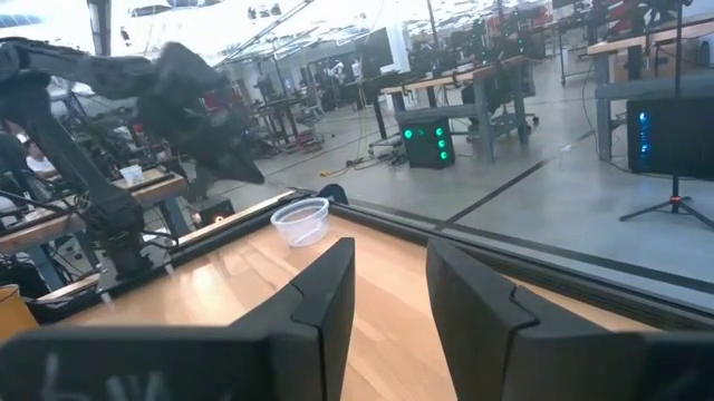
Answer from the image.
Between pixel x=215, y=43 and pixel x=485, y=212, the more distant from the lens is pixel x=215, y=43.
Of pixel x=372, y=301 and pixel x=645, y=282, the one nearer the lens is pixel x=372, y=301.
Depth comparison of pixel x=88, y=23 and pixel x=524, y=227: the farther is pixel x=88, y=23.
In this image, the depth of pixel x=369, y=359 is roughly 0.3 m.
